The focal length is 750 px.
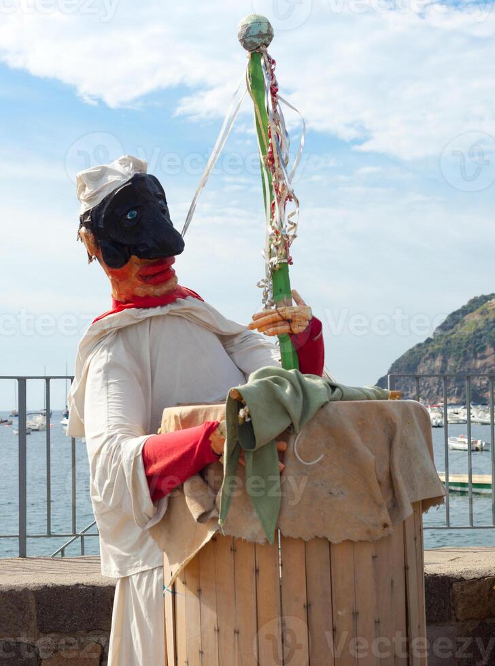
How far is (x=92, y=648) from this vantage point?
148 inches

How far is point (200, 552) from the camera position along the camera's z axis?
7.35ft

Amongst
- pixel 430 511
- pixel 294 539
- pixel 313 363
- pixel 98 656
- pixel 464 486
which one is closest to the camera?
pixel 294 539

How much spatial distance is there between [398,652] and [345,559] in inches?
14.7

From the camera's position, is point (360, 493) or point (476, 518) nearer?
point (360, 493)

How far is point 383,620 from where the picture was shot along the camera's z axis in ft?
7.27

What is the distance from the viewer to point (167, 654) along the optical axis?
2408 mm

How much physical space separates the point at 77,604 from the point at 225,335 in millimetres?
1614

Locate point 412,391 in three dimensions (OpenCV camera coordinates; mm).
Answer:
(1166, 416, 5289)

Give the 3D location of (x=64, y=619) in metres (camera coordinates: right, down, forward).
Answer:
(-0.91, 1.42, 3.71)

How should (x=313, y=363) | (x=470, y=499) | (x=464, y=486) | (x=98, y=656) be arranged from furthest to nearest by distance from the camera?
(x=464, y=486) > (x=470, y=499) > (x=98, y=656) > (x=313, y=363)

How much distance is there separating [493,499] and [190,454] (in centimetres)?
362

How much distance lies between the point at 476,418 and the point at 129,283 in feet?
13.4

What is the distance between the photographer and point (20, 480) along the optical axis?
15.5 feet

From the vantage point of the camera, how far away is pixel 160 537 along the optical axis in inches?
92.4

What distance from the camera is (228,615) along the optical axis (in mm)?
2176

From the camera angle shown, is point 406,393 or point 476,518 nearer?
point 406,393

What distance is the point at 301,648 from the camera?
6.98 feet

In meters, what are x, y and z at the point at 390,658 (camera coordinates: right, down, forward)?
(0.43, 0.97, 2.23)

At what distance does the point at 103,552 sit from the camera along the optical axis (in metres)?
2.63

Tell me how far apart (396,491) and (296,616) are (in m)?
0.46

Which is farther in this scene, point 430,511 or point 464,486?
point 464,486

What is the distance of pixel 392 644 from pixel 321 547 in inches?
15.8
